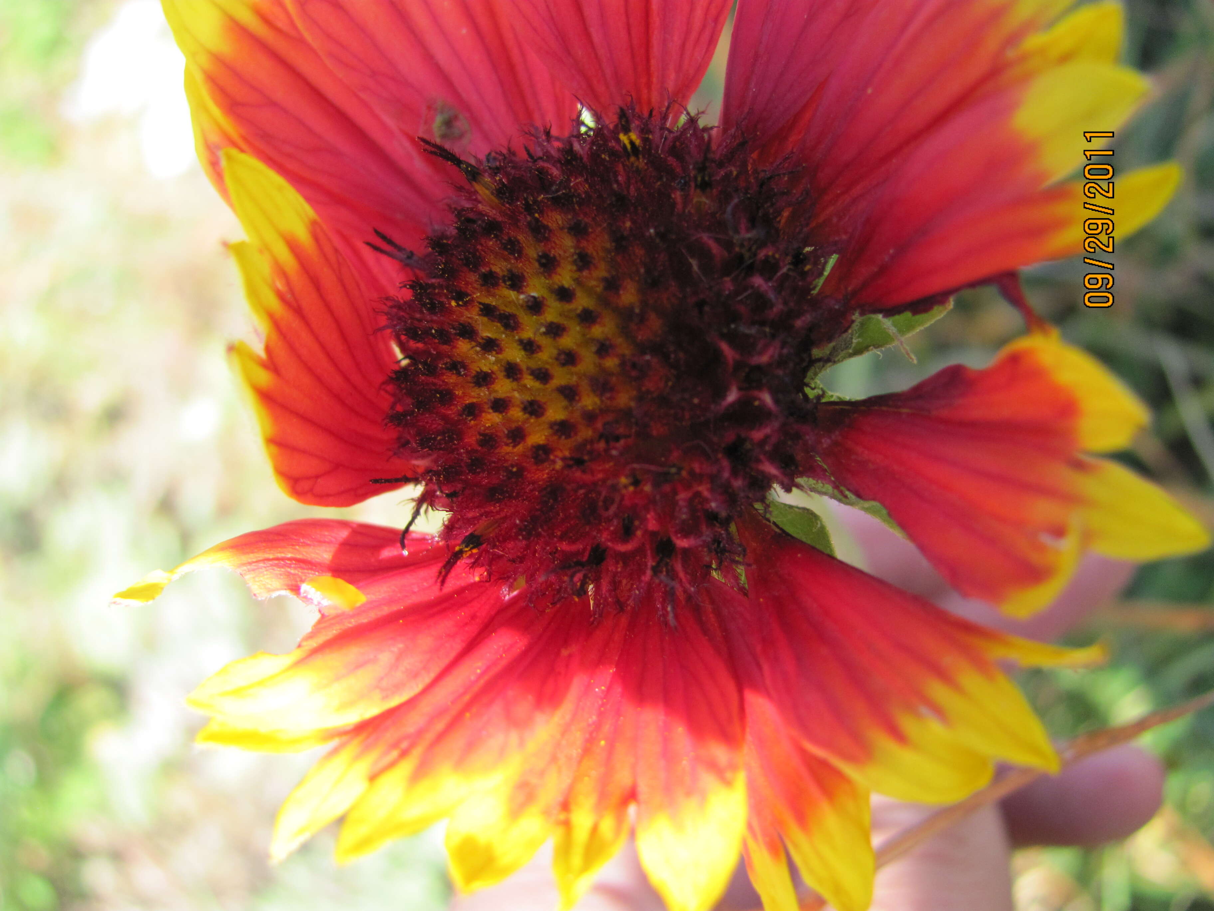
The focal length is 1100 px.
The dark brown disc floret seen at x=611, y=358 is how far from the camera?
74 mm
Measure the straight-line distance from the red petal seen at x=1005, y=470 to the dark brown disc floret seen at x=611, y=358.
26 mm
Which is closer: the spot at x=469, y=94, the red petal seen at x=1005, y=470?
the red petal seen at x=1005, y=470
Please report the distance between the lens and the spot at x=958, y=221.
64 mm
Checking: how far is the spot at x=1052, y=176 from my camera right now?
60 mm
